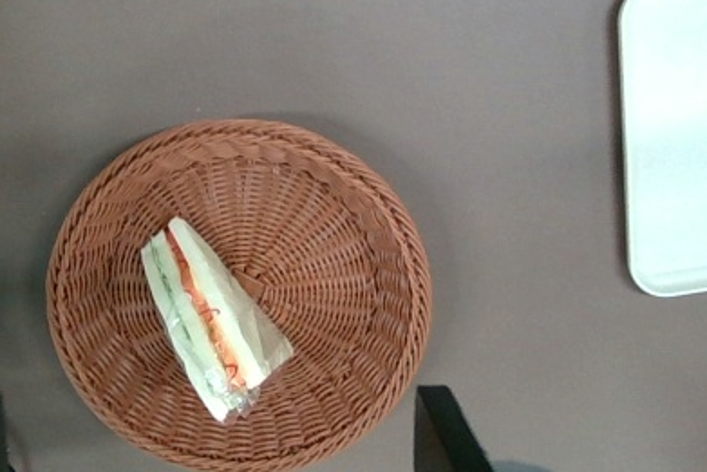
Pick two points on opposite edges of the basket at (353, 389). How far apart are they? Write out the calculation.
Actual span ~ 29.2 cm
Edge pixels: (46, 297), (431, 297)
Apparent span = 431 - 46 = 385 px
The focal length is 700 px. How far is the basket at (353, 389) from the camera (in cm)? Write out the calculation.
Distance = focal length * actual span / apparent span = 700 * 29.2 / 385 = 53.1 cm
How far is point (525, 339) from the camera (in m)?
0.607
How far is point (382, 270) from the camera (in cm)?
56.5
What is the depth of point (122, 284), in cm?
57.4
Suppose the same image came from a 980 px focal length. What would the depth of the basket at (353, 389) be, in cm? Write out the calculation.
Distance = focal length * actual span / apparent span = 980 * 29.2 / 385 = 74.3 cm
